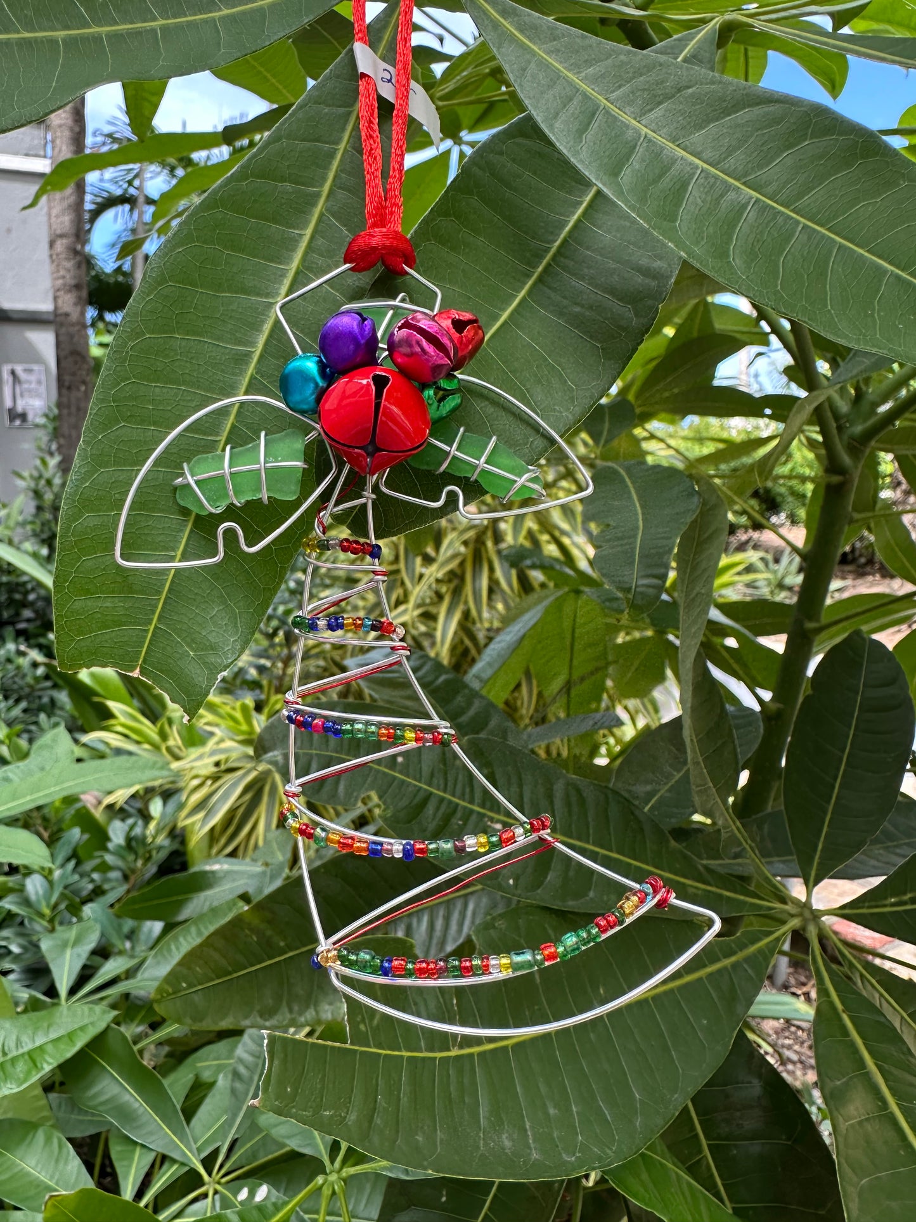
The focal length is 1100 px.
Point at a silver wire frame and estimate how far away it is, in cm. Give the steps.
Position in the image: (408, 673)
Opposite edges: (280, 307), (512, 1034)
Span in pixels = sqrt((512 - 280)^2 + (1034 - 307)^2) = 763 px
Physical span: about 17.0 cm
Distance = focal length * physical span / span in pixels = 1100 * 17.0 / 763 = 24.5 cm
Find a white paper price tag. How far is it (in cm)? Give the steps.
Position in the image: (387, 89)
Opposite edges: (353, 45), (440, 132)
Span in pixels = sqrt((440 - 353)^2 + (132 - 45)^2) = 123 px
Physical span: about 2.7 cm
Distance = focal length * physical span / span in pixels = 1100 * 2.7 / 123 = 24.1 cm
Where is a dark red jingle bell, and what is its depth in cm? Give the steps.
Position in the image: (374, 418)
Opposite edges: (321, 400), (428, 436)
Span in pixels = sqrt((428 - 321)^2 + (436 - 400)^2) = 113 px
Physical span: about 2.3 cm
Distance = focal length * physical span / span in pixels = 1100 * 2.3 / 113 = 22.4 cm
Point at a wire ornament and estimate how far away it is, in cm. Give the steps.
Position in the image: (390, 661)
Opposite edges: (280, 301), (512, 1034)
Span in pixels = sqrt((512 - 280)^2 + (1034 - 301)^2) = 769 px
Physical span: about 17.3 cm
Distance = focal length * physical span / span in pixels = 1100 * 17.3 / 769 = 24.7 cm
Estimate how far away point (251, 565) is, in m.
0.249
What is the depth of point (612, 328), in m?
0.254
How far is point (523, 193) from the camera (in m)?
0.259
